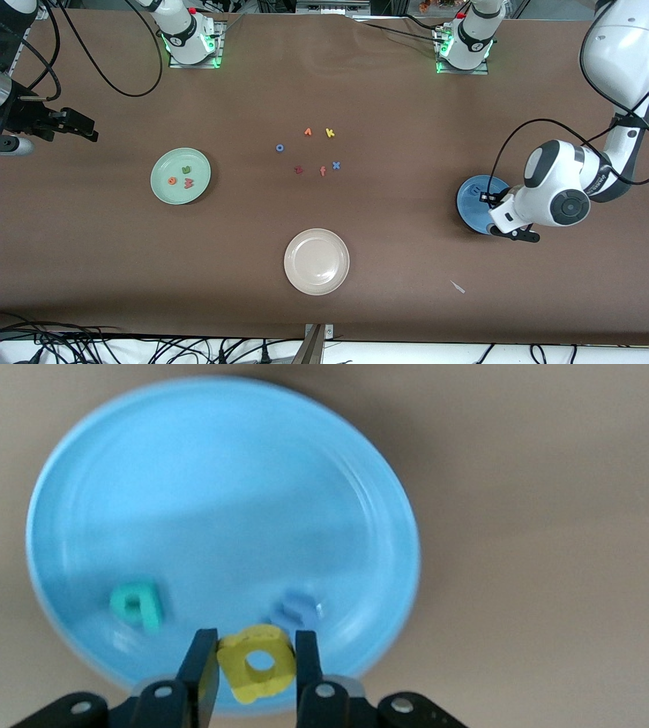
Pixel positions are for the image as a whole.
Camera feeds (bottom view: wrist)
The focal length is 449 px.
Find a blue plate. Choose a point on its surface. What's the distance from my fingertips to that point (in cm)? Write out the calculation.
Where the fingertips would meet: at (254, 655), depth: about 16.4 cm
Blue plate: at (221, 495), depth: about 22.9 cm
Ahead = object depth - fingertip depth = 22.9 - 16.4 = 6.5 cm
Right of the fingertips: about -2.1 cm
Down from the fingertips: about -5.8 cm
Total distance = sqrt(ahead^2 + right^2 + down^2) = sqrt(6.5^2 + (-2.1)^2 + (-5.8)^2) = 9.0 cm
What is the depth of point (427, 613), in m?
0.262
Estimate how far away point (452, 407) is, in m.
0.214
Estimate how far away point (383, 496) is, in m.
0.213
